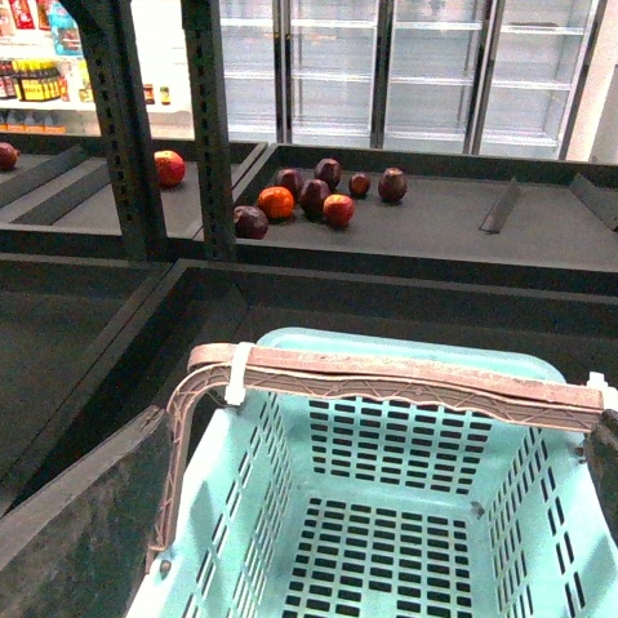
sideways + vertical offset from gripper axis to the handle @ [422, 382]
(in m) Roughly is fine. Right by 0.04 m and down by 0.10 m
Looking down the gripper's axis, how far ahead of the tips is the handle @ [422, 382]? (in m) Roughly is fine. 0.15 m
